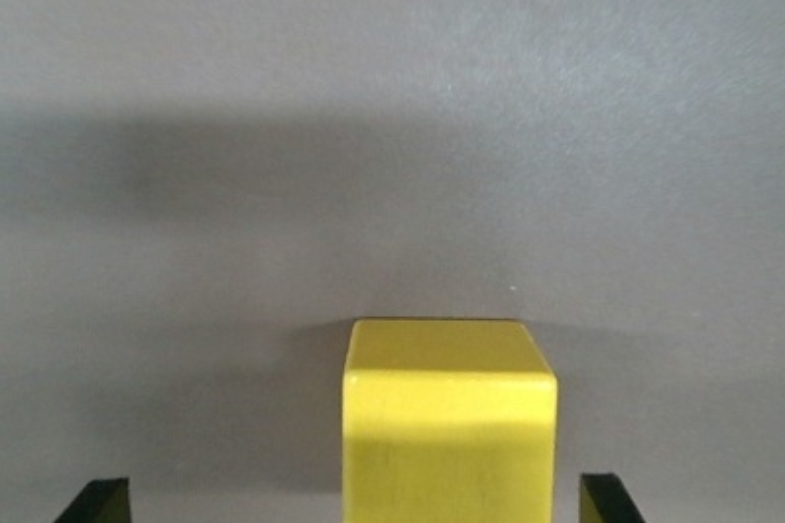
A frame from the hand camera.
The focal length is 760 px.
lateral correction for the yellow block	right
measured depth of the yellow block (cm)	17.2
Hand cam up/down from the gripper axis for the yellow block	up
